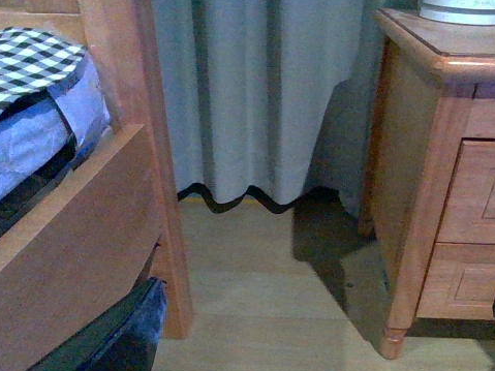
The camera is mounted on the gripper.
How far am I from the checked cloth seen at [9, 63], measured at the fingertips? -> 0.402 m.
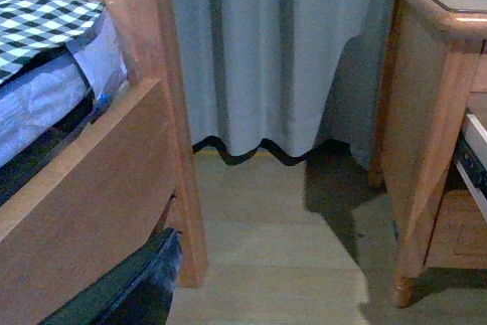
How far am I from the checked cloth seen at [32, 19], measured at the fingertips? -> 0.405 m.
